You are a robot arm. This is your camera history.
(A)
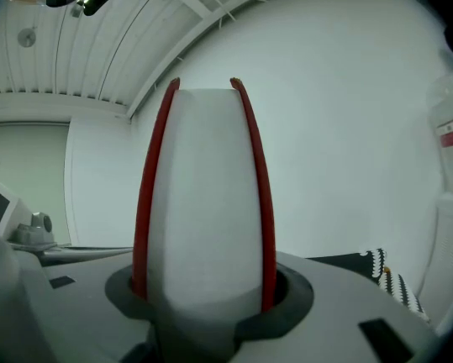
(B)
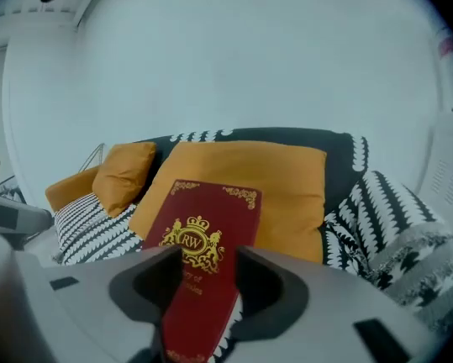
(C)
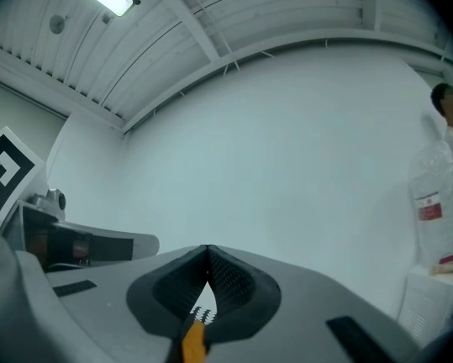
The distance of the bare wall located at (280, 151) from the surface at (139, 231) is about 1.251 m.
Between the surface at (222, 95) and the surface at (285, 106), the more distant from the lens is the surface at (222, 95).
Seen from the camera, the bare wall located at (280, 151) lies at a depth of 0.682 m.
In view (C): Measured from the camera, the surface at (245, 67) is 1.060 m away.
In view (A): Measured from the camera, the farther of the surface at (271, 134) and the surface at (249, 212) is the surface at (271, 134).
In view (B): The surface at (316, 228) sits 0.199 m from the camera.
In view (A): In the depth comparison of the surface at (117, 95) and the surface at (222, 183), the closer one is the surface at (222, 183).
